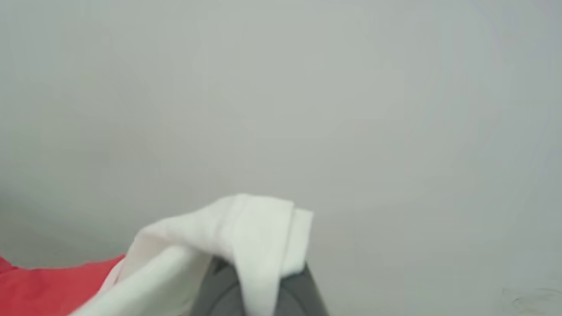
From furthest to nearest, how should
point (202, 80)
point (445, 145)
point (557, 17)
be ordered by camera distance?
point (202, 80) > point (445, 145) > point (557, 17)

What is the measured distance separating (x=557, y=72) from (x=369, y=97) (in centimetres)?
19.6

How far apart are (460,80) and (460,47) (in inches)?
1.39

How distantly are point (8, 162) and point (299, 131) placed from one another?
0.592 meters

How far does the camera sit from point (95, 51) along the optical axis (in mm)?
560

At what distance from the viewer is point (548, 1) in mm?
399

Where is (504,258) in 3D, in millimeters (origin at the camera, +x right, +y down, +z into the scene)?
(297, 133, 500)

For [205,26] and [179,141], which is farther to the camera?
[179,141]

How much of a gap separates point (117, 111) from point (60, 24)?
0.501 feet

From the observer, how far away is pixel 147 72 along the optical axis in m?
0.549

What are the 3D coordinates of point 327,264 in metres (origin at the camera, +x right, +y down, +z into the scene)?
(0.072, 0.166, 0.578)

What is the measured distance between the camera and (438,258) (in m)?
0.526

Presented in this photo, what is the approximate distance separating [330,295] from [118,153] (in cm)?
42.5

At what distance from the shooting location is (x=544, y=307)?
0.506m

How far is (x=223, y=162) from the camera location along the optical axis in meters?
0.565

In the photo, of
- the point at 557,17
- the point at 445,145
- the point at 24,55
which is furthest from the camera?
the point at 24,55

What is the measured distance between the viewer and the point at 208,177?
582mm

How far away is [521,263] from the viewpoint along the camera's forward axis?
49.6 centimetres

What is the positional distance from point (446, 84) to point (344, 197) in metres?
0.190

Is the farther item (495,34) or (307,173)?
(307,173)

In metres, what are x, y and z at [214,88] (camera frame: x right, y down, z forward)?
(-0.094, -0.097, 0.530)

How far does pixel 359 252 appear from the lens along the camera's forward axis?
556 millimetres

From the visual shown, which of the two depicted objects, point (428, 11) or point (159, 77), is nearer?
point (428, 11)
